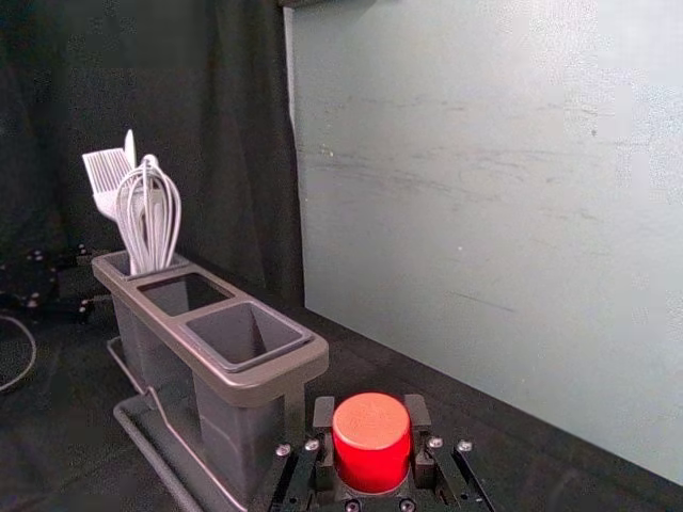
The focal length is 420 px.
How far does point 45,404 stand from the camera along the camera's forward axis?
41.2 cm

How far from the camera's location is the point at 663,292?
572 millimetres

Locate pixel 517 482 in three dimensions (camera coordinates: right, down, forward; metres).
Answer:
(0.142, 0.182, 0.336)

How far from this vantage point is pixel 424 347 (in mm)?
889

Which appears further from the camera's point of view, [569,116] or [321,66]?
[321,66]

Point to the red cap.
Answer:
(372,442)

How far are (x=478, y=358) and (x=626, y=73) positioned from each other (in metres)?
0.520

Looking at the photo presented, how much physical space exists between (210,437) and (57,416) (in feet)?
0.785

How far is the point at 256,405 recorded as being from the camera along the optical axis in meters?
0.195

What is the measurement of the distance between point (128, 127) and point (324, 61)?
0.415 m

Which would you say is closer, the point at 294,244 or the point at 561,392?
the point at 561,392

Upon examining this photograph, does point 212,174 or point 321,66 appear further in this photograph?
point 212,174

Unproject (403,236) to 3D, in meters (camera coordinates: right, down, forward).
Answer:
(0.127, -0.042, 0.850)

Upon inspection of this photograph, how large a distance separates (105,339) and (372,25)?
682 mm

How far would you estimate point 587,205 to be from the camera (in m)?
0.608

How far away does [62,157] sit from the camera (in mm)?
768

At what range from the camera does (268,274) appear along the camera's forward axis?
3.531ft

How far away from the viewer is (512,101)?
2.101 ft
